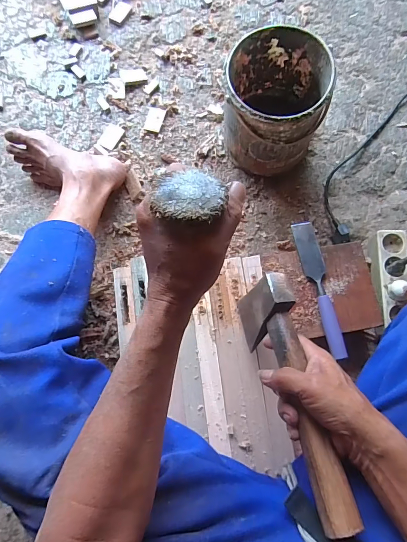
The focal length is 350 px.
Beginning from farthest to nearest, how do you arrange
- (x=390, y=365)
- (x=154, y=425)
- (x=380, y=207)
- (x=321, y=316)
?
(x=380, y=207) > (x=321, y=316) > (x=390, y=365) > (x=154, y=425)

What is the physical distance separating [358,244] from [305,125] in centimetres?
22.3

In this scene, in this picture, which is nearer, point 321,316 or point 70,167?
point 321,316

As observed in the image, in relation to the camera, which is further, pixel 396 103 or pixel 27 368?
pixel 396 103

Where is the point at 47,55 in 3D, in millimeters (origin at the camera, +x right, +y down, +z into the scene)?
(-356, -494, 789)

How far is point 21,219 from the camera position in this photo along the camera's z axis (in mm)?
710

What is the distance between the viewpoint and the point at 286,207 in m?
0.703

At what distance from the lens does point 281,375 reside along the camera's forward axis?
0.366m

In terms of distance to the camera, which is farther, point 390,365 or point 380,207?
point 380,207

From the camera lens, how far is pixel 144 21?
81.2 cm

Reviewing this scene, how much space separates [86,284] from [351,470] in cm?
41.6

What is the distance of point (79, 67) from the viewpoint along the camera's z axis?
0.778m

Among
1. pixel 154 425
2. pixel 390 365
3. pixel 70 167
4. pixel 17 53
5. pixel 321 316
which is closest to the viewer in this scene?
pixel 154 425

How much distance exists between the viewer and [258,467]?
47.2 cm

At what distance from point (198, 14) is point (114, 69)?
9.58 inches

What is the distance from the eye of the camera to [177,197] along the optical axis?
0.842 feet

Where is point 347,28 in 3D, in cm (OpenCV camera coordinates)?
(32.9, -55.5, 78.8)

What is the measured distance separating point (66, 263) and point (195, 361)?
23.8 centimetres

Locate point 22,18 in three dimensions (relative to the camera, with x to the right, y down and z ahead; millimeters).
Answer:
(-425, -592, 808)

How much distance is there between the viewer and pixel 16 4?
0.817 meters

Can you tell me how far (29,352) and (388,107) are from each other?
0.816 m

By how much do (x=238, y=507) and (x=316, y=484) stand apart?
0.267 ft

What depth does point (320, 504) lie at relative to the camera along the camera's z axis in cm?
32.6
